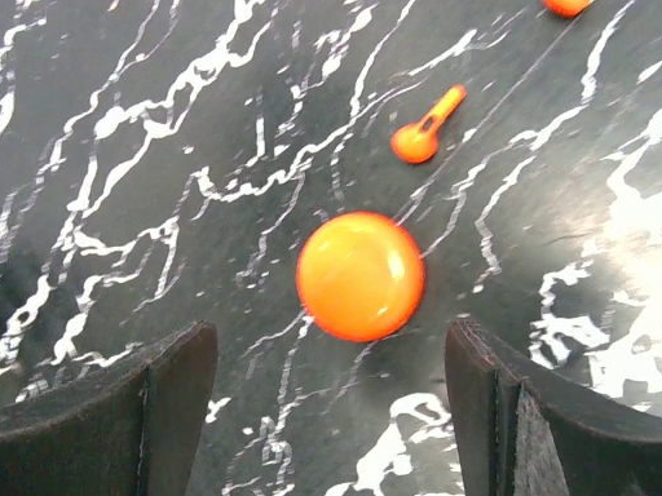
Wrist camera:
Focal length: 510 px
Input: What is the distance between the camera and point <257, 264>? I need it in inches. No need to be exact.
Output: 9 in
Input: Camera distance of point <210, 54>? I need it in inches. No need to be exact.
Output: 10 in
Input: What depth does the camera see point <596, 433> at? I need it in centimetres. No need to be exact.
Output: 6 cm
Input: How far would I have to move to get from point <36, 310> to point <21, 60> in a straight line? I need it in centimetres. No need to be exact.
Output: 15 cm
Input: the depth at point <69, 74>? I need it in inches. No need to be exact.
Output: 12 in
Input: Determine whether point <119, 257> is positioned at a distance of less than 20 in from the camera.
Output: yes
